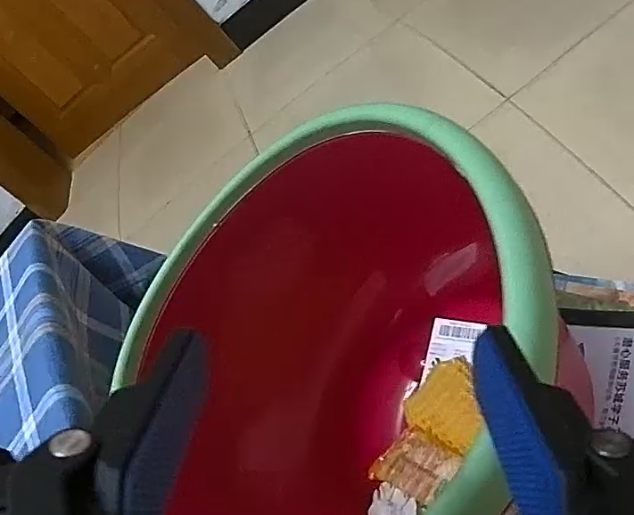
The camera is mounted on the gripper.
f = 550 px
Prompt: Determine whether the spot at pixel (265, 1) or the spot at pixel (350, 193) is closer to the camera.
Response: spot at pixel (350, 193)

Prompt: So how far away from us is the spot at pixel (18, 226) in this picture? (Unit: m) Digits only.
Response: 1.93

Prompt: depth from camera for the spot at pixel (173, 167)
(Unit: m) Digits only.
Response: 1.58

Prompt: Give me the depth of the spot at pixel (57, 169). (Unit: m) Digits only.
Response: 2.03

